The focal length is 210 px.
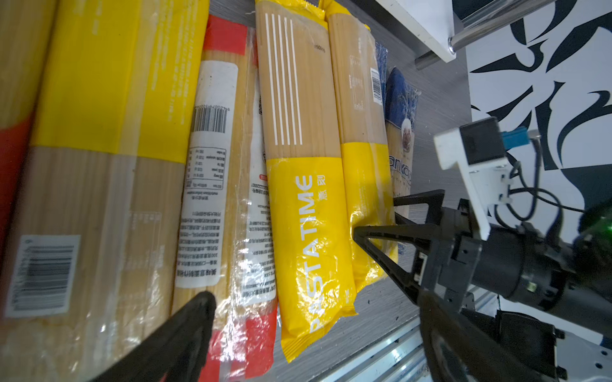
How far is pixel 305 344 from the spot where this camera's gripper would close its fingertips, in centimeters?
11.8

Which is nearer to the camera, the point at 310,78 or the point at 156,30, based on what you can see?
the point at 156,30

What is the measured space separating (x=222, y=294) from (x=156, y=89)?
0.140m

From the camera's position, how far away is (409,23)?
0.319 m

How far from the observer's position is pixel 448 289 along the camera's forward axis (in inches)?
6.80

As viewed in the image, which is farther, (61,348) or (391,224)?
(391,224)

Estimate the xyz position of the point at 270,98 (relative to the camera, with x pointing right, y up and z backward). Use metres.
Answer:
(-0.036, 0.069, -0.184)

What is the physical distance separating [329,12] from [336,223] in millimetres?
209

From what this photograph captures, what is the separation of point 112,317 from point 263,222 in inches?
4.11

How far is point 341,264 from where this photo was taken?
0.203 metres

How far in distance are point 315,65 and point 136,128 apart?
15.5 centimetres

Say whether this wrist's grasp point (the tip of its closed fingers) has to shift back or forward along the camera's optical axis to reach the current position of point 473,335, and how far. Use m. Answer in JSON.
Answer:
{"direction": "back", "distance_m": 0.032}

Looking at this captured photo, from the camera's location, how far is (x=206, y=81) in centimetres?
16.6

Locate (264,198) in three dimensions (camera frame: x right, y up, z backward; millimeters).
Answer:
(-42, -12, -186)

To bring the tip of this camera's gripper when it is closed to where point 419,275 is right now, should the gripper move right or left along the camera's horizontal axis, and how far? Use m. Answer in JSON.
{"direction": "right", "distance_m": 0.091}

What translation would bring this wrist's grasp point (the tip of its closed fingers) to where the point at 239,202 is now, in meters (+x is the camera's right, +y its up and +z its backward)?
(-0.056, 0.037, -0.071)

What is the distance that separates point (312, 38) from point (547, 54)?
741mm

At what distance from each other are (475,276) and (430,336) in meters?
0.143

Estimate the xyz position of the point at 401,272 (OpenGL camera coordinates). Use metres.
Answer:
(0.082, -0.076, -0.195)

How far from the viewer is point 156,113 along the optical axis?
0.473ft

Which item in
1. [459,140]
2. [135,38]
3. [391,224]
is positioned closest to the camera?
[135,38]

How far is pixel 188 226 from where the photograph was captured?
14.5 cm

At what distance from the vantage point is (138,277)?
0.131 meters

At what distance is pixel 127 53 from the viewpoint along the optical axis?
5.45 inches

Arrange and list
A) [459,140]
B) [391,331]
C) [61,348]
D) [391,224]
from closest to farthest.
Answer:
[61,348], [459,140], [391,224], [391,331]

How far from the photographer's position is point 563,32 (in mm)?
541
